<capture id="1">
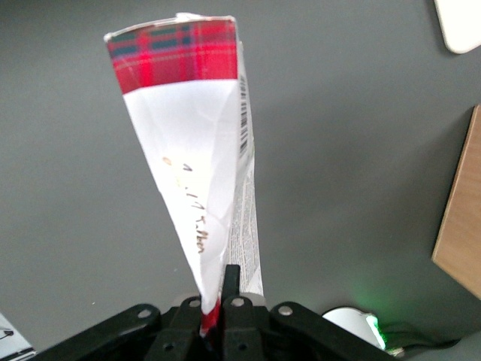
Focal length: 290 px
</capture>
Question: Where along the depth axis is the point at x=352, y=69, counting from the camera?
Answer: Maybe 53.5 centimeters.

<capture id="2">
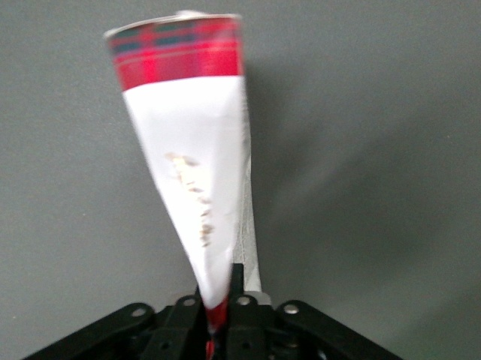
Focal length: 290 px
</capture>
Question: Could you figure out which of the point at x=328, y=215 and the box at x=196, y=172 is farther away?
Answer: That's the point at x=328, y=215.

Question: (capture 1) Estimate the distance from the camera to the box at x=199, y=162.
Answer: Depth: 10.8 centimeters.

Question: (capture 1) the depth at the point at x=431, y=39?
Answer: Its depth is about 52.9 centimeters.

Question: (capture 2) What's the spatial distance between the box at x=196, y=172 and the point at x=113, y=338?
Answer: Roughly 6.4 centimeters.

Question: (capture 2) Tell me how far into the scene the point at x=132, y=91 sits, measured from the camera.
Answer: The point at x=132, y=91 sits about 10.8 centimeters away.

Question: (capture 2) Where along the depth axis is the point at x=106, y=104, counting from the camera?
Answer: The camera is 18.8 centimeters from the point at x=106, y=104.

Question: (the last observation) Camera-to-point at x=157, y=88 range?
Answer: Depth: 10.6 centimeters.

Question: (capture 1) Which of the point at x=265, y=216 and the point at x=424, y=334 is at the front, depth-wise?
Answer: The closer one is the point at x=265, y=216.

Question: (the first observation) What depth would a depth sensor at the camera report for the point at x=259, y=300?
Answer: That's 13.6 centimeters.

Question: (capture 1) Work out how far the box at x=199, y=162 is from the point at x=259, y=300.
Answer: I get 7.2 centimeters.

